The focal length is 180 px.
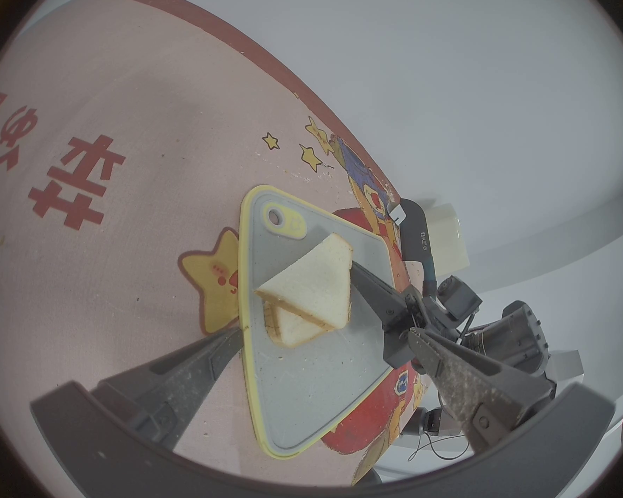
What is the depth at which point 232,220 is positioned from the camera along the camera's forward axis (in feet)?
0.36

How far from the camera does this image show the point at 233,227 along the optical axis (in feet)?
0.36

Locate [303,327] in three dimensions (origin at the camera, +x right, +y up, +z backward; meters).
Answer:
(-0.005, -0.050, -0.112)

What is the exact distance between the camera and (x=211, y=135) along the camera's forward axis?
11.1 cm

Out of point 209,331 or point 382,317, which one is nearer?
point 209,331

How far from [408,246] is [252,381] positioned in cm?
39.0

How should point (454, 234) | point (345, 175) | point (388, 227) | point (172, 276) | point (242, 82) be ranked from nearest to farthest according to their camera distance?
1. point (172, 276)
2. point (242, 82)
3. point (345, 175)
4. point (388, 227)
5. point (454, 234)

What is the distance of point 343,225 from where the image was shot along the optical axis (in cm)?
20.9

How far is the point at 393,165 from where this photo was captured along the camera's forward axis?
45.8 centimetres

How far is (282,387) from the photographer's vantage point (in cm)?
10.0

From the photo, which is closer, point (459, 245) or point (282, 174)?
point (282, 174)

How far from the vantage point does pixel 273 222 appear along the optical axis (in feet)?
0.43

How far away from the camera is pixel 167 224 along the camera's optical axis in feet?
0.27

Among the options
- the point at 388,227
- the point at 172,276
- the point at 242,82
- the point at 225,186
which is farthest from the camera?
the point at 388,227

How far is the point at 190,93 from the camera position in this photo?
0.10 metres

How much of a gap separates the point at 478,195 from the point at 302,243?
2.623ft

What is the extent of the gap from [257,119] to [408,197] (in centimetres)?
59.8

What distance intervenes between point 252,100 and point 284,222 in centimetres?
14.5

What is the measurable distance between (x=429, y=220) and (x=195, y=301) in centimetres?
64.0

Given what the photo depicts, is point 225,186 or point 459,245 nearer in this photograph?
point 225,186

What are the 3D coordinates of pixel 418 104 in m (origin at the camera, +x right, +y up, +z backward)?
(0.231, 0.314, -0.287)

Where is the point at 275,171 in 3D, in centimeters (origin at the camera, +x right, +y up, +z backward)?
(-3.2, 6.9, -15.3)

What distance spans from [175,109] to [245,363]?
0.18 m
